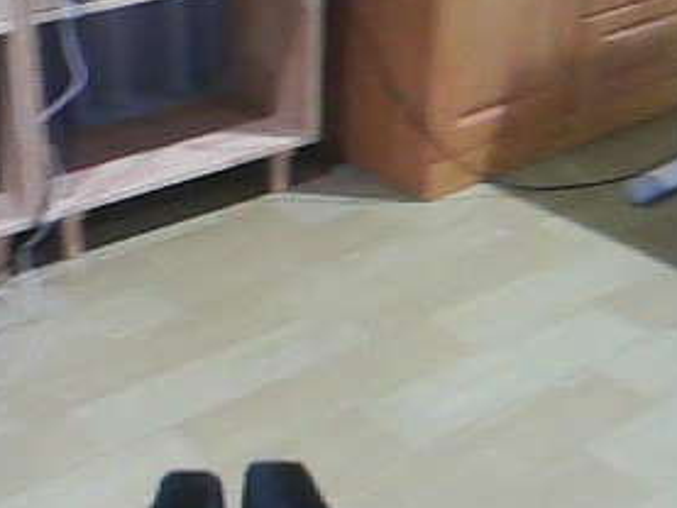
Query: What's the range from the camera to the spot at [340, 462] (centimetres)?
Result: It's roughly 164.8 cm from the lens.
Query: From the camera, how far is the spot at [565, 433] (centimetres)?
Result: The camera is 171.0 cm from the spot at [565, 433].
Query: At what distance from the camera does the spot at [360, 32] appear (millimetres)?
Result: It's roughly 2345 mm from the lens.
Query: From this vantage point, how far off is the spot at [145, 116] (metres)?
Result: 2.385 m, roughly.
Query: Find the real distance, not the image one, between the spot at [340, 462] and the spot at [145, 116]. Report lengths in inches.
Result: Best guess: 39.5 in.
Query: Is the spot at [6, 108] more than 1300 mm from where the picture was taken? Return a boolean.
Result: True
